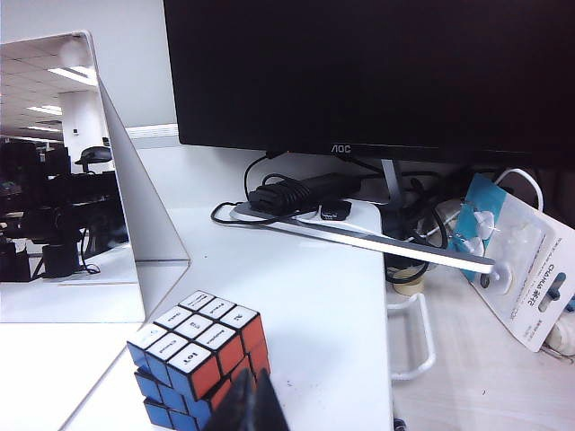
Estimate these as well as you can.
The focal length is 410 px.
**Let me know whether the cube at (192, 370) exceeds 5cm in width.
[A] Yes
[B] No**
[B] No

**Give the depth of the cube at (192, 370) relative to the camera.
[A] 44cm
[B] 21cm
[C] 10cm**
[B] 21cm

